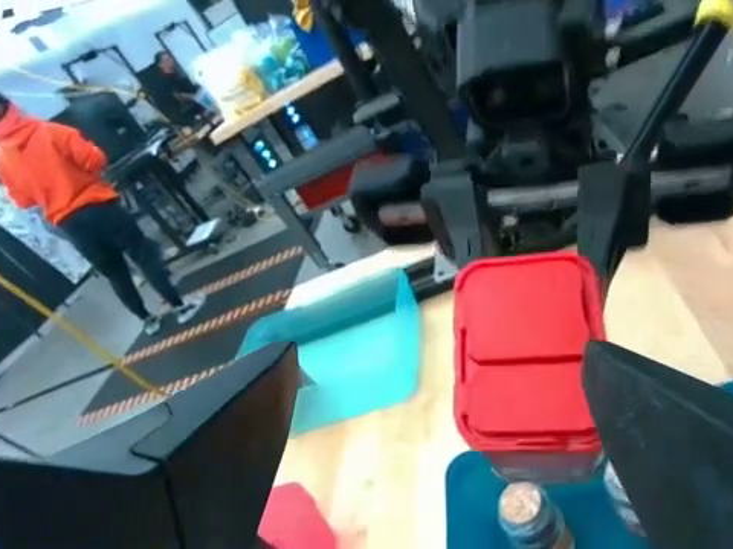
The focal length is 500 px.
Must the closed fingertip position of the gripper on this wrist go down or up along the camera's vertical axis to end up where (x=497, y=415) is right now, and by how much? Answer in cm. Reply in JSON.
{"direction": "down", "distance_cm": 2.4}

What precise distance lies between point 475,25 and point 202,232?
4.79 metres

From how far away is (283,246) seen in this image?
12.185 ft

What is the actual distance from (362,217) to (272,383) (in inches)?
7.70

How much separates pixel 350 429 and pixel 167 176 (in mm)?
4730

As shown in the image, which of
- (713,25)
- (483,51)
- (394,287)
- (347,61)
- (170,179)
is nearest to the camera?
(483,51)

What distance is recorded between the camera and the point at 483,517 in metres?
0.38

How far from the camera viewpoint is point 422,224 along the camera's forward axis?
28.8 cm

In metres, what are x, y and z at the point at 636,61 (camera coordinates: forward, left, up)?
(0.916, -0.518, 0.410)

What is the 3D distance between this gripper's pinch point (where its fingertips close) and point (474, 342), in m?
0.06

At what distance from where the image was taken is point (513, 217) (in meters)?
0.25

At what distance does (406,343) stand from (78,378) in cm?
398.2

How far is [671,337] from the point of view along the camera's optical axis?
0.43 metres

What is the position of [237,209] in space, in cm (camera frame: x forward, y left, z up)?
(482.4, 122.5, 61.9)

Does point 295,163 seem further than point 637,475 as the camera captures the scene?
Yes

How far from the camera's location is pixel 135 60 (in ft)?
15.93

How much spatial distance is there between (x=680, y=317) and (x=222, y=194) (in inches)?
197.13

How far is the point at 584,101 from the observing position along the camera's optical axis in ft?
0.72

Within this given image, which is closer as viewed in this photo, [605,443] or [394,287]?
[605,443]

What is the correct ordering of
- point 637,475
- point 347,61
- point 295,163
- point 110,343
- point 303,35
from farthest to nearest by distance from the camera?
point 110,343
point 295,163
point 303,35
point 347,61
point 637,475

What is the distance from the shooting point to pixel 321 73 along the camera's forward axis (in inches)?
84.53

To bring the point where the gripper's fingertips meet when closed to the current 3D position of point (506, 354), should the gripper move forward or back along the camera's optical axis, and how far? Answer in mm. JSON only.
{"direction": "forward", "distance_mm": 51}

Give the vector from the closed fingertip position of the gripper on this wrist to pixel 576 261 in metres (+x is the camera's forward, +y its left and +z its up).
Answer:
(0.056, -0.055, 0.025)

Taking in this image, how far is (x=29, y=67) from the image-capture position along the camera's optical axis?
15.797 feet

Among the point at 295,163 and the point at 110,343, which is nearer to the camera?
the point at 295,163

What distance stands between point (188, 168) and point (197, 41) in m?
1.21

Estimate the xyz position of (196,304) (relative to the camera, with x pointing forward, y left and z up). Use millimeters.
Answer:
(3747, 1255, -222)
